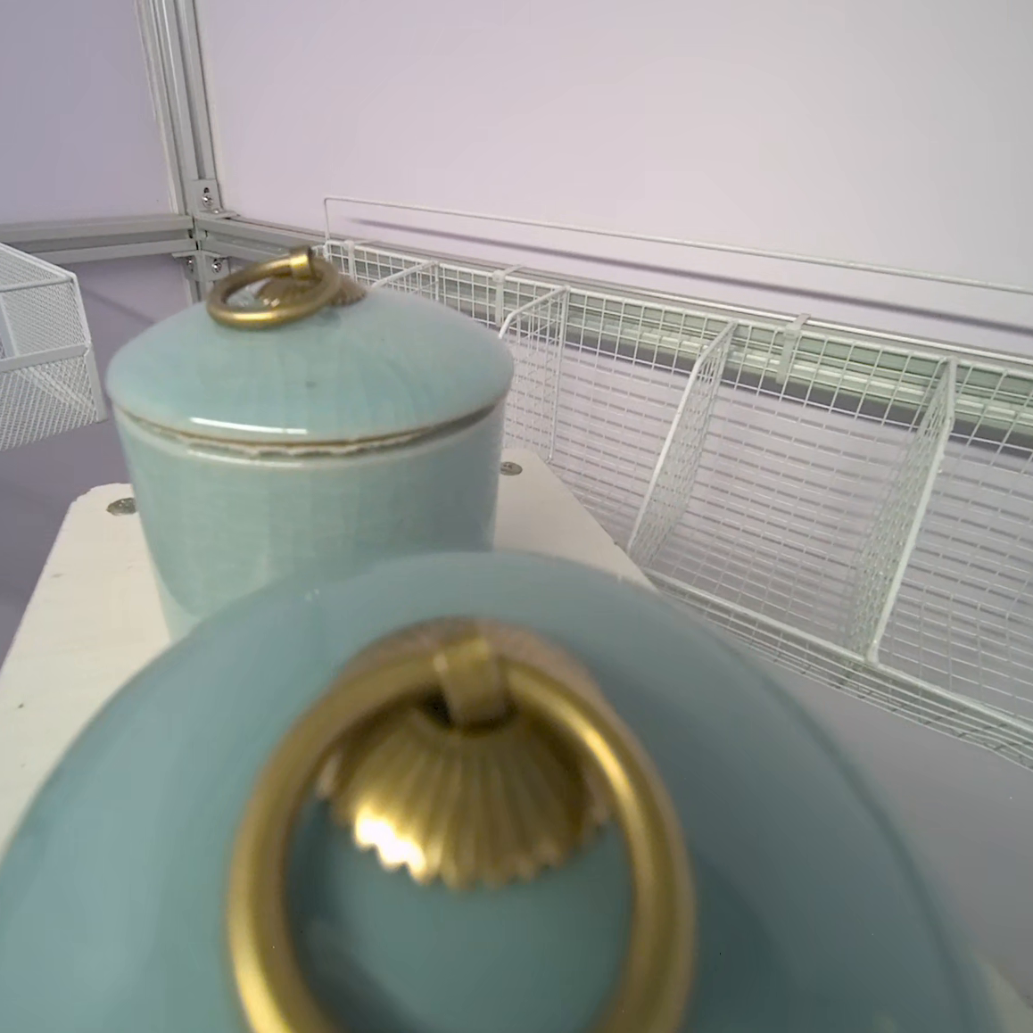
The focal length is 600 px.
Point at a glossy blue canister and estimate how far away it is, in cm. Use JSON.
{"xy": [311, 407], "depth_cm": 9.6}
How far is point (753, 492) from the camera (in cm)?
40.7
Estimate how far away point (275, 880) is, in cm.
6.5
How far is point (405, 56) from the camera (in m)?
0.437
